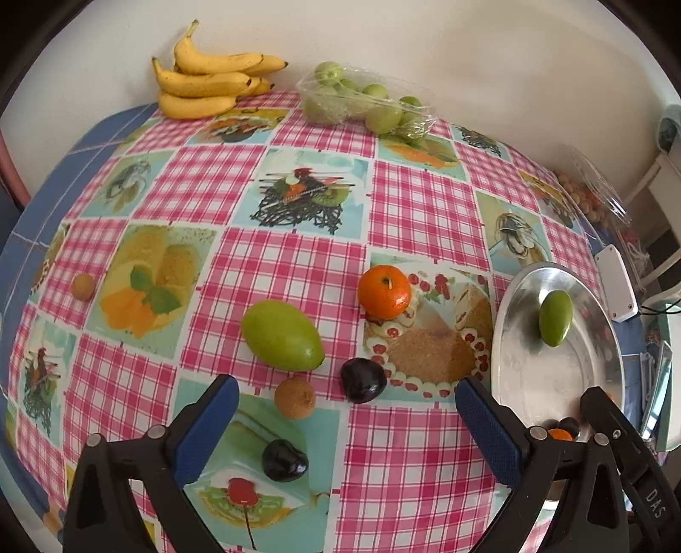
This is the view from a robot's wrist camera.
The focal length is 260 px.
- estimated depth of the tablecloth at pixel (290, 264) (cm): 19.5
- the green mango at pixel (282, 334) to the tablecloth at pixel (290, 264) dist (cm): 7.1
- the green mango at pixel (282, 334) camera depth (cm): 14.1
